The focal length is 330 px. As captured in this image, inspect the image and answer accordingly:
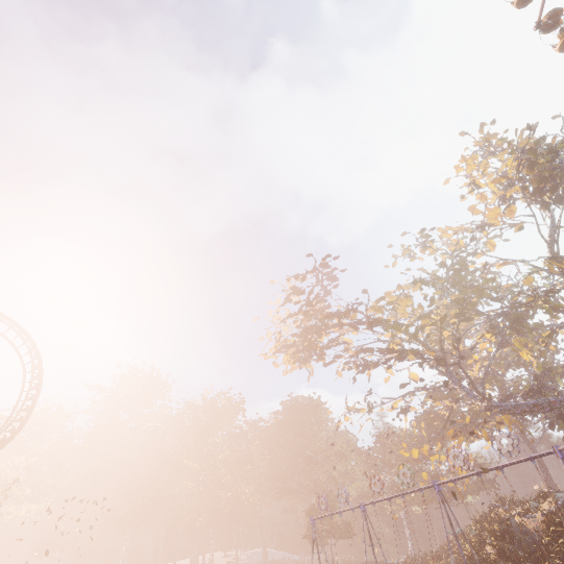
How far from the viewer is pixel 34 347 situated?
93.2ft

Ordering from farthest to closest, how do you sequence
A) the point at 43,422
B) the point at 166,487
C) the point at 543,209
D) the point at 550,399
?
1. the point at 166,487
2. the point at 43,422
3. the point at 543,209
4. the point at 550,399

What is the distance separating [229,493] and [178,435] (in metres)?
17.0

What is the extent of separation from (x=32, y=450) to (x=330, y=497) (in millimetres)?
50153

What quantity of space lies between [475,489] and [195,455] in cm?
5041

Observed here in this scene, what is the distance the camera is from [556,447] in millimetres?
12221

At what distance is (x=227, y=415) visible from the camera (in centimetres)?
7927

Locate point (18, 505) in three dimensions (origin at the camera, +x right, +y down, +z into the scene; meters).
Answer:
(-42.05, 35.67, 52.51)

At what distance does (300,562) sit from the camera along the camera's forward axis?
72843mm

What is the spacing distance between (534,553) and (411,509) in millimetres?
55891

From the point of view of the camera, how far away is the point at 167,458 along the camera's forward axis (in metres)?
62.8

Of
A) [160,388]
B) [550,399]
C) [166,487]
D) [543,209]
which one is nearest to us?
[550,399]

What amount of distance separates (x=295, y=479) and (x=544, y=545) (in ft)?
158

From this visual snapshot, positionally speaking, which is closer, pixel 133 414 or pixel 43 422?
pixel 43 422

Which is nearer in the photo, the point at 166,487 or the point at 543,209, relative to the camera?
the point at 543,209

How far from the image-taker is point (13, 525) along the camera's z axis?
6974 centimetres

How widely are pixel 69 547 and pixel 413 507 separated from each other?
65.9 m

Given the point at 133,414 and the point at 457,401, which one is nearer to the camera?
the point at 457,401

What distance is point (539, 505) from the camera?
21.8 m

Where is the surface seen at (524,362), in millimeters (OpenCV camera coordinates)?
(33200, 11090, 45379)

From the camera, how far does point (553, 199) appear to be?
2887 cm

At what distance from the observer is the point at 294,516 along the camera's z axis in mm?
78408

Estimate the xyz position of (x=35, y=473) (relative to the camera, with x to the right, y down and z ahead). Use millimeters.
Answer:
(-38835, 30386, 52080)
